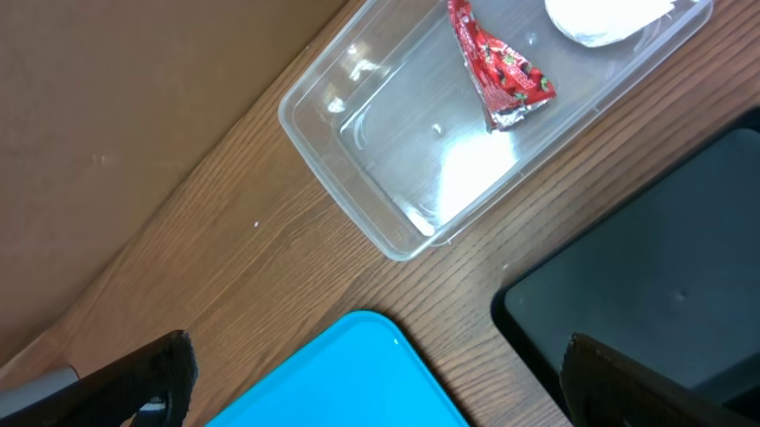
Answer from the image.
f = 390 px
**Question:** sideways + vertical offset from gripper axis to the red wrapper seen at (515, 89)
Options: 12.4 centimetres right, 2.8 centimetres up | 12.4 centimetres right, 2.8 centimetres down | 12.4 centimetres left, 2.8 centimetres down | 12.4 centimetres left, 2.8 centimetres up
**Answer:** 12.4 centimetres right, 2.8 centimetres up

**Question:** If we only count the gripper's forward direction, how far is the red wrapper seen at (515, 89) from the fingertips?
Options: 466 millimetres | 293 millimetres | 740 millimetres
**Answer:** 293 millimetres

